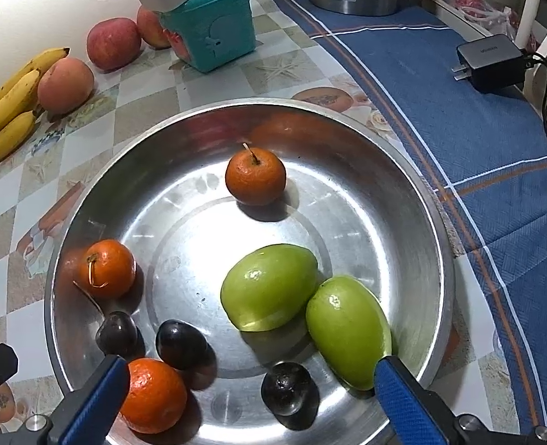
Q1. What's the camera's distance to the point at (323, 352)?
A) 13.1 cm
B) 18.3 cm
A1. A) 13.1 cm

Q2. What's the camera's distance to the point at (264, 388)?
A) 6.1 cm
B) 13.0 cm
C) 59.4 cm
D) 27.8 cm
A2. B) 13.0 cm

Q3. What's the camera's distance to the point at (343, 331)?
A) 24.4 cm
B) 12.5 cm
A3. B) 12.5 cm

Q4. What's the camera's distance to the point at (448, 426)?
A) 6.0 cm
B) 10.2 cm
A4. A) 6.0 cm

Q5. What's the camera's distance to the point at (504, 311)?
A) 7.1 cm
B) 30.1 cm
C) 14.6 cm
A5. C) 14.6 cm

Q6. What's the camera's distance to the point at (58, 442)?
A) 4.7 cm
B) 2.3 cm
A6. A) 4.7 cm

